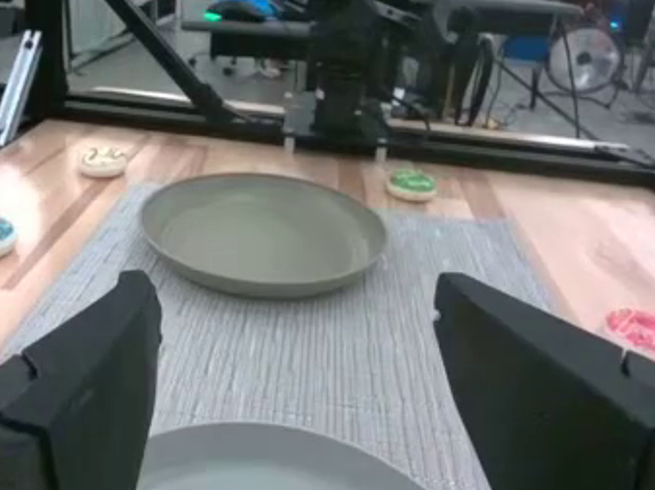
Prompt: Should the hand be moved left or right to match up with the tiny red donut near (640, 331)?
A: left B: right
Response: B

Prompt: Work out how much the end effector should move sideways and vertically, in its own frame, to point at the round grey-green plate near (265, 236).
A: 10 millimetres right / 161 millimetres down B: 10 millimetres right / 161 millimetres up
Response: A

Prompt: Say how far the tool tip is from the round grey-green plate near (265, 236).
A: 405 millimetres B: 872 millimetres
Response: A

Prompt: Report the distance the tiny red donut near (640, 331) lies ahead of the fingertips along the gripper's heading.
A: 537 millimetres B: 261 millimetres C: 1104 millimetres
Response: B

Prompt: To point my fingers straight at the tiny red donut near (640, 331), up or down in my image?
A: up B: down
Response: B

